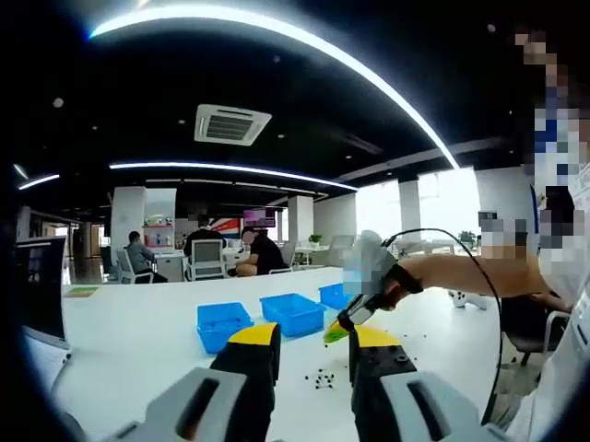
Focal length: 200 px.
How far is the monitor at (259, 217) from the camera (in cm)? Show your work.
Physical size ≈ 56.3 cm
Edge pixels: (244, 217), (275, 217)
Size in pixels = 275 − 244 = 31 px
Distance = focal length × physical size / size in pixels = 200 × 56.3 / 31 = 363.2 cm
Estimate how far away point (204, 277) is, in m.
2.31
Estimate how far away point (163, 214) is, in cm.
306.1
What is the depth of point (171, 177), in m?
3.72
